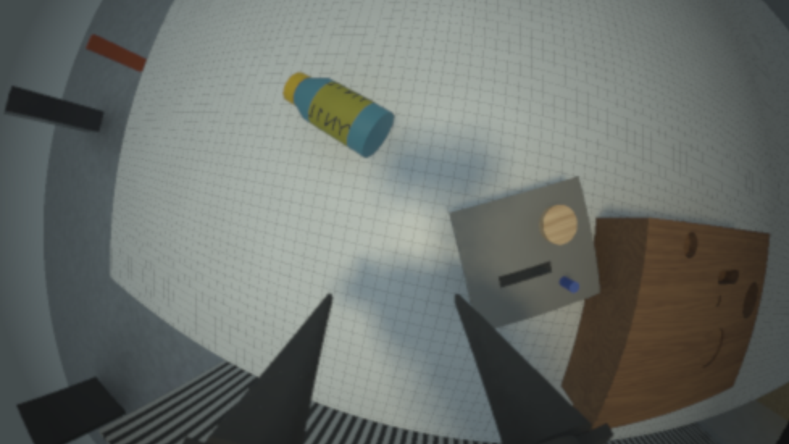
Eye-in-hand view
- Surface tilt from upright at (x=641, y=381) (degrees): 90
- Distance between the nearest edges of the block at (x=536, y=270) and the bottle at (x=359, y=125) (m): 0.08
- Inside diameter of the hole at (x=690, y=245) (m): 0.02
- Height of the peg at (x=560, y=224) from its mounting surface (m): 0.01
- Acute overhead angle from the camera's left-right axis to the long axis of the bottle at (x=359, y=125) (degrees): 35
